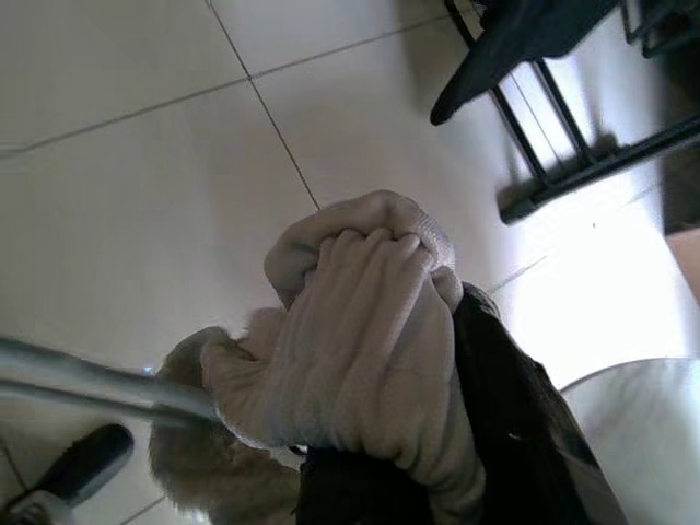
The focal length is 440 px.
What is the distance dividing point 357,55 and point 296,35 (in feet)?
0.423

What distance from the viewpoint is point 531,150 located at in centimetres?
101.4

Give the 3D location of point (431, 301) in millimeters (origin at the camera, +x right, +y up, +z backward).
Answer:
(13, -7, -71)

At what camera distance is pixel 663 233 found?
3.876 ft

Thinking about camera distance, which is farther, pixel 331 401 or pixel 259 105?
pixel 259 105

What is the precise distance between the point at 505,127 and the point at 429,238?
1.048 m

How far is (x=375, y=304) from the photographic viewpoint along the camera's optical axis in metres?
0.069

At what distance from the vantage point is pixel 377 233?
80 mm

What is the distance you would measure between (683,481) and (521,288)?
0.574 metres

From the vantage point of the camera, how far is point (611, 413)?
41.8 centimetres

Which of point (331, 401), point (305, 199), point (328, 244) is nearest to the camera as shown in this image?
point (331, 401)

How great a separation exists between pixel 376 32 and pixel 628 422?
33.52 inches

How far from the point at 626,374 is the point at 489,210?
0.578m

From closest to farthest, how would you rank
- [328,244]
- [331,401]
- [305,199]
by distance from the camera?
[331,401]
[328,244]
[305,199]

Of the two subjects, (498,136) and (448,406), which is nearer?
(448,406)

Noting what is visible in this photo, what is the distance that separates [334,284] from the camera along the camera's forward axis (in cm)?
7.4

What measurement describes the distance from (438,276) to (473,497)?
3.4 cm

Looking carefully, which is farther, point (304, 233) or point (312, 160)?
point (312, 160)

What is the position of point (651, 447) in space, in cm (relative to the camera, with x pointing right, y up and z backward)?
(28.8, -18.4, -41.4)

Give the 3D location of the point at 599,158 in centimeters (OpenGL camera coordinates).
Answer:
(63.9, 25.1, -111.3)

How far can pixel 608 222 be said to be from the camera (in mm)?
1094

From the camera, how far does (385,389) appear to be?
0.061 m

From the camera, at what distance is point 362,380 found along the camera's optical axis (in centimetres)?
6.1
